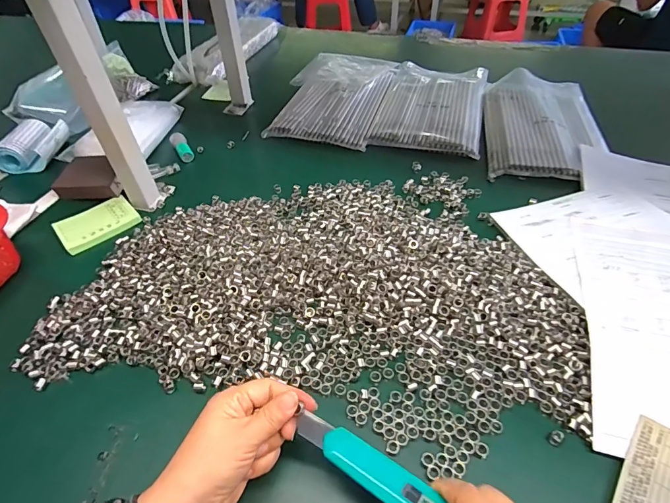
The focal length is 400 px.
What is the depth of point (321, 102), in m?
0.76
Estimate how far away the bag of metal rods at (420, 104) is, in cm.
76.3
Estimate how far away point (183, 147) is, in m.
0.65
